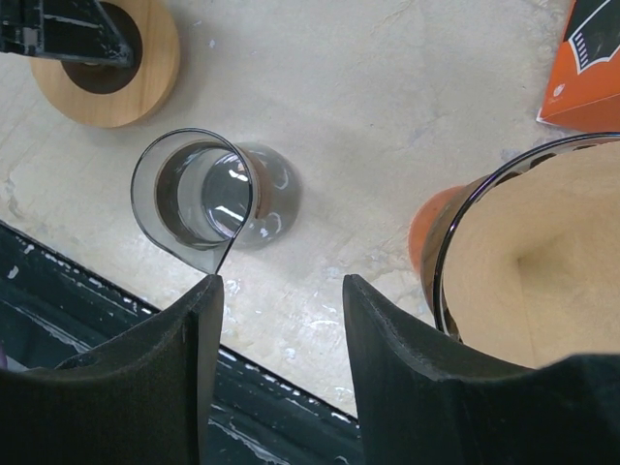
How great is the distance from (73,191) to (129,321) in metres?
0.131

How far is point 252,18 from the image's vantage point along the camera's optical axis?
349 millimetres

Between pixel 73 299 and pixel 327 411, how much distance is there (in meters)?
0.254

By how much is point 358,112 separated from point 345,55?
0.155ft

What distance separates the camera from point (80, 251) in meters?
0.379

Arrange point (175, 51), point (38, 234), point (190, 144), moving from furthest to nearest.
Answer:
point (38, 234) > point (175, 51) > point (190, 144)

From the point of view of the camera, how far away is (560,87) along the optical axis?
0.999ft

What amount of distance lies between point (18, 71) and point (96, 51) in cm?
15.0

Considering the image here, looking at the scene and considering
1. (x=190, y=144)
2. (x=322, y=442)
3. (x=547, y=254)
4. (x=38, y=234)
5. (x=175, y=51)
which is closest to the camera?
(x=547, y=254)

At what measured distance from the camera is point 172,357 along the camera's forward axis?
0.081 m

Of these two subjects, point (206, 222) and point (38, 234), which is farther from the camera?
point (38, 234)

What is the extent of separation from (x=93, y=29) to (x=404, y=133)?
9.44 inches

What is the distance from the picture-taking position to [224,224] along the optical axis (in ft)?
1.179

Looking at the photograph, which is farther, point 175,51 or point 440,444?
point 175,51

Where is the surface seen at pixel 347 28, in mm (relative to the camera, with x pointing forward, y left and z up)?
(341, -30, 164)

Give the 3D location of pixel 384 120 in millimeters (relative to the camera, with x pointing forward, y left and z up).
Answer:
(343, -59, 90)

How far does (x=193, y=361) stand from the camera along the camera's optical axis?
96 mm

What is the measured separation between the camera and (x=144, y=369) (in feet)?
0.219

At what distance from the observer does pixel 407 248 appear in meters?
0.347

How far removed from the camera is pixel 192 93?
35.8 cm

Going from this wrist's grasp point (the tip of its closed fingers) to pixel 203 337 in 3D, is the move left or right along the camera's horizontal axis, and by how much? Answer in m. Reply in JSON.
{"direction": "left", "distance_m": 0.018}

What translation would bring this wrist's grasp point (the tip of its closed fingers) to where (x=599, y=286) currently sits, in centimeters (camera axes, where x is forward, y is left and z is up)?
(3.8, -13.5, -0.6)

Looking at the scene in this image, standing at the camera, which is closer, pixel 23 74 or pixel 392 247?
pixel 392 247

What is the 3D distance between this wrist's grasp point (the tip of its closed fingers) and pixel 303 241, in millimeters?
207

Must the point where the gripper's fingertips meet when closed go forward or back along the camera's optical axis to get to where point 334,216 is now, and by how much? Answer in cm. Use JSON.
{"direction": "forward", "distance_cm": 20.2}

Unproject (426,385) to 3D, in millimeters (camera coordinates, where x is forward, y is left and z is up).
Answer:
(61, -17, -22)

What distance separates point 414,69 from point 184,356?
0.313 meters
